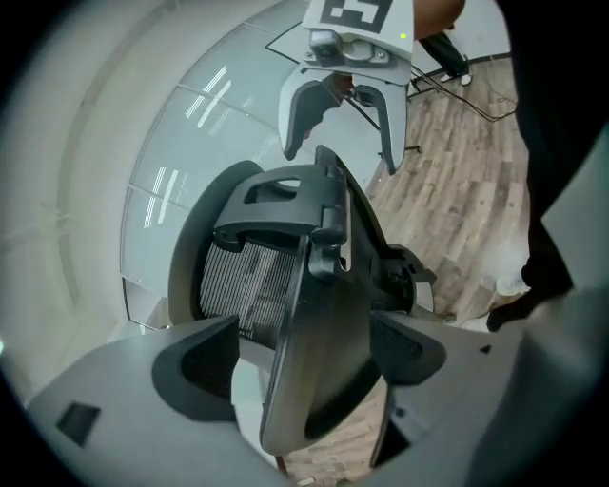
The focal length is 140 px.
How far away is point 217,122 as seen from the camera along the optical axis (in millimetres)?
924

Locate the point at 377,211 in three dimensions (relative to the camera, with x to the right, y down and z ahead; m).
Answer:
(0.714, -0.318, 1.302)

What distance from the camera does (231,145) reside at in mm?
1049

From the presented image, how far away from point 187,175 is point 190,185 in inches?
3.95

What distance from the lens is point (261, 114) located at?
1.014 metres

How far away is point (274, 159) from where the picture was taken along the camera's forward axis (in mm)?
1212

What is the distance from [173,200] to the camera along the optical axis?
1.041m

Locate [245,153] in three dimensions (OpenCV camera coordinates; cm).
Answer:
(-53.4, -81.6, 111.5)

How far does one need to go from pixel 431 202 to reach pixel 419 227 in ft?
0.756

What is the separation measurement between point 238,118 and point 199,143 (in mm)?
410

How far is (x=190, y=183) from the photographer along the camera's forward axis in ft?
3.437

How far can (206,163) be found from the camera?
1033 millimetres

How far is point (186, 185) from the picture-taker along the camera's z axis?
104.4 centimetres

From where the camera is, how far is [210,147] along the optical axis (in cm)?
99.8

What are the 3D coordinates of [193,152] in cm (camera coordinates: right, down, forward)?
(-98.3, -81.3, 95.9)
